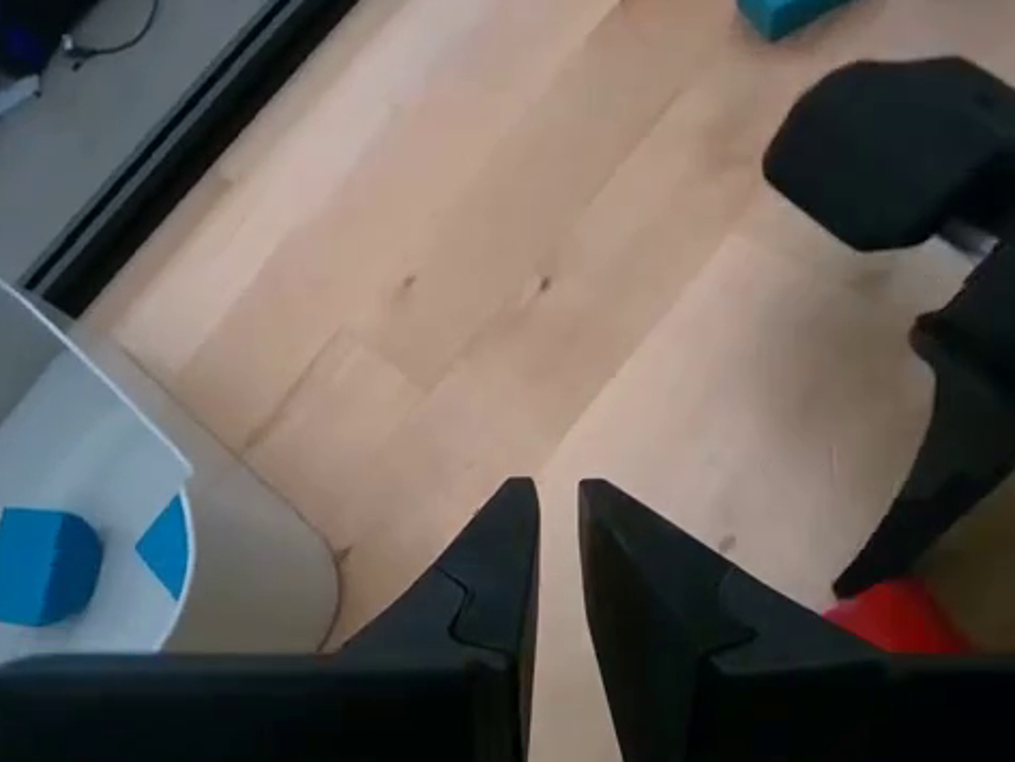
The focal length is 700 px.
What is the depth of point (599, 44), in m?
0.27
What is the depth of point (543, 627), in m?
0.20
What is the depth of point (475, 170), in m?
0.26
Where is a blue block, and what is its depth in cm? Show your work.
Position in the image: (46, 548)
Edges: (32, 625), (53, 511)
Span in the image = sqrt((53 - 32)^2 + (625 - 511)^2) = 116 px
Physical span: about 3.8 cm
Distance = focal length * physical span / span in the image = 700 * 3.8 / 116 = 22.9 cm
